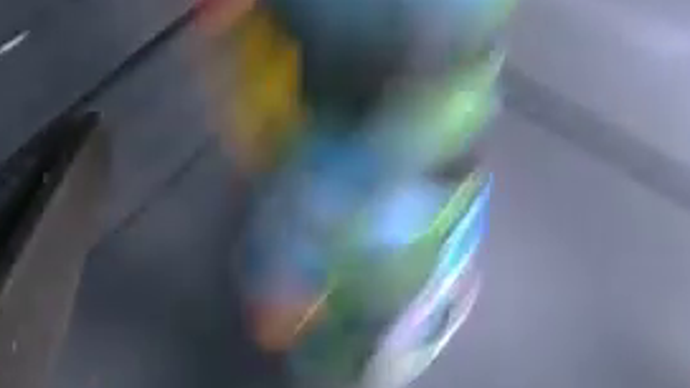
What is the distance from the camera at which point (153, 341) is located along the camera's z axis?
0.255 m

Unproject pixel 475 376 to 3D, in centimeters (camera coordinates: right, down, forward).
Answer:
(3.9, 5.4, 24.4)

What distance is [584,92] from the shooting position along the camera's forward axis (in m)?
0.305

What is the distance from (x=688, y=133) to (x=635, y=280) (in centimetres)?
6.7

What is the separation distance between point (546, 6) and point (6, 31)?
207mm

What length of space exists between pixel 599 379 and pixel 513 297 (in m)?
0.035

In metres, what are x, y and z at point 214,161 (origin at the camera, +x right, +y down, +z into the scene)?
(-0.045, -0.012, 0.294)

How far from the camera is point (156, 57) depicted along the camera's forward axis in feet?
0.858

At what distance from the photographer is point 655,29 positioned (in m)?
0.324

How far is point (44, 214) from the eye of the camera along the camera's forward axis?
101 millimetres

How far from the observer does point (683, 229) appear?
0.272 m

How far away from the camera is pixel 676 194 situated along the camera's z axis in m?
0.280

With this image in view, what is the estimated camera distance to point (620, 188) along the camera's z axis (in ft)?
0.921

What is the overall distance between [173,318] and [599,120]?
164 mm

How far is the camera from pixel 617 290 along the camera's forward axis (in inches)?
10.21

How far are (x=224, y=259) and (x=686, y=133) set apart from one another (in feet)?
0.555

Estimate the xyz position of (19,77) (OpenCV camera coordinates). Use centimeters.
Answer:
(-8.9, -3.2, 22.9)
